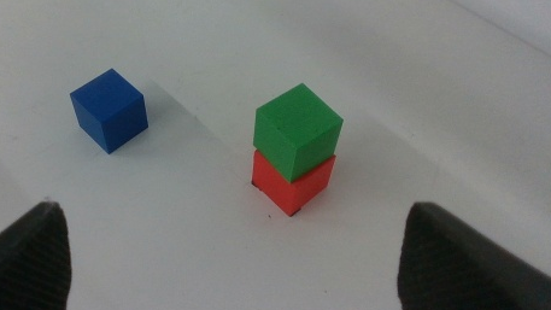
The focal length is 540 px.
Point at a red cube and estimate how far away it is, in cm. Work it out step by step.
Pixel: (287, 194)
Edges: (252, 181), (325, 186)
Span in the image = sqrt((325 - 252)^2 + (186 - 181)^2) = 73 px
Physical span ≈ 6.5 cm
Depth = focal length * physical span / span in the image = 540 * 6.5 / 73 = 48.1 cm
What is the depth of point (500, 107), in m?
0.569
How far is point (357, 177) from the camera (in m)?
0.509
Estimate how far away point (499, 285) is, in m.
0.083
